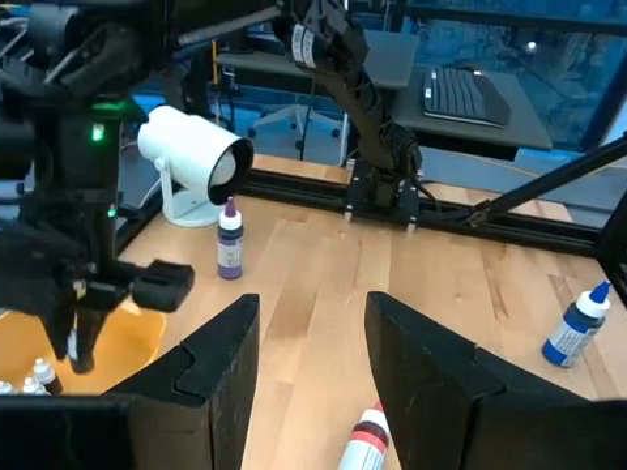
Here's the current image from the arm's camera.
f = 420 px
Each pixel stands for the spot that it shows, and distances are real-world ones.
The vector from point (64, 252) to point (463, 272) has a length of 56.3cm.
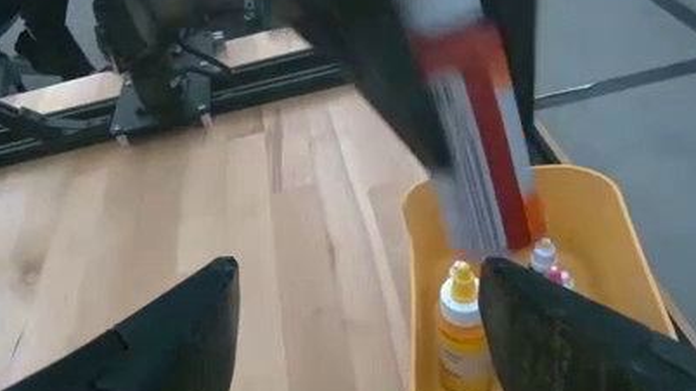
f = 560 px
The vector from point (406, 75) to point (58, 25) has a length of 231.8cm.
